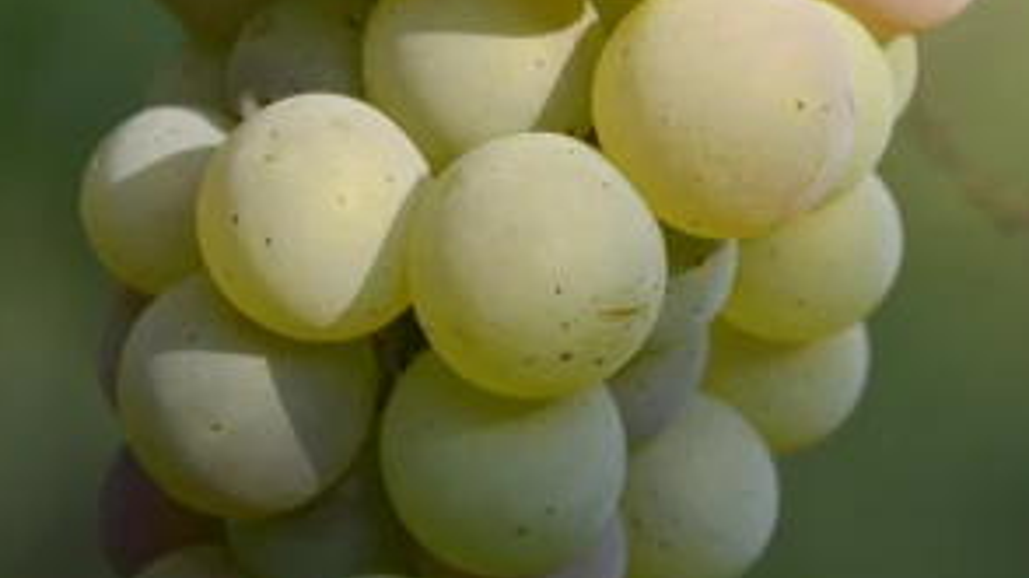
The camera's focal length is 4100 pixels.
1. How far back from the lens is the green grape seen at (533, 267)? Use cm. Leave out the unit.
24.7
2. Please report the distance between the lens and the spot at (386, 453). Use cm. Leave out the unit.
26.1
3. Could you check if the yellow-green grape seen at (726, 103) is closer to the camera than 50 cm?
yep
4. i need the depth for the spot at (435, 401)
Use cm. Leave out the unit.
25.9
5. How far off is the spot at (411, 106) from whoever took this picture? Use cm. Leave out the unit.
26.1
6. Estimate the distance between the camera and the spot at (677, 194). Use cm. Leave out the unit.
25.3
